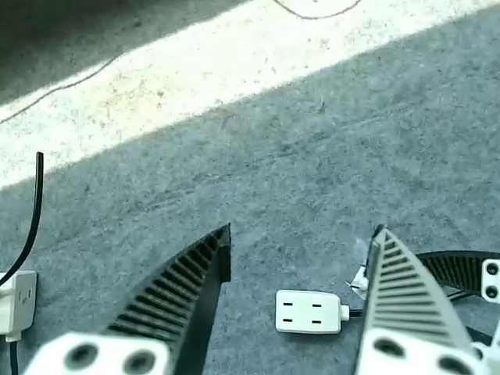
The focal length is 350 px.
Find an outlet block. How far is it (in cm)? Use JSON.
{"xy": [310, 312], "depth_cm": 26.4}
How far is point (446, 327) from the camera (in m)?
0.08
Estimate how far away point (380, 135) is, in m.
0.30
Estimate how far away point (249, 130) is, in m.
0.31
